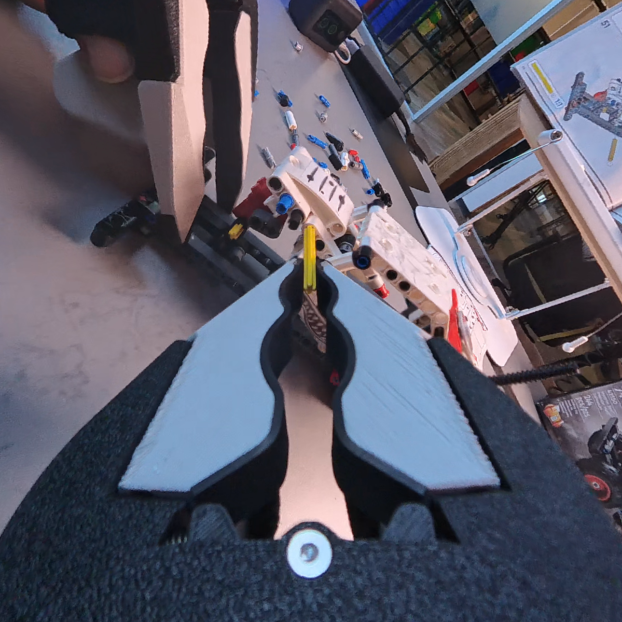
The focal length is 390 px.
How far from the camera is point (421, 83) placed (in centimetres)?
452.6

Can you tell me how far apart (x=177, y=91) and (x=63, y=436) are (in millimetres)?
124

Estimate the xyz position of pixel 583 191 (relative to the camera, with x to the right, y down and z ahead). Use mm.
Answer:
(279, -123, 395)

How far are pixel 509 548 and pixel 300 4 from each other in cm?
56.9

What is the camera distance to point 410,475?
0.066m

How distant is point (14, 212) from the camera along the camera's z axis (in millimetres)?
147

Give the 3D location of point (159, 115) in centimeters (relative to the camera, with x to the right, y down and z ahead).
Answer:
(-5.5, -7.1, 14.0)

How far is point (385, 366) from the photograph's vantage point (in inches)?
3.46

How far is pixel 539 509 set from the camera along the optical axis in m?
0.061

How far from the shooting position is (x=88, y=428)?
0.074 metres

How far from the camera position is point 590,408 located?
46.8cm

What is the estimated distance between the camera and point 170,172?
0.151 m

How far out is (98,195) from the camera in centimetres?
17.6

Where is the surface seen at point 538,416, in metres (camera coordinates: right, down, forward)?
(0.292, 0.134, 0.502)
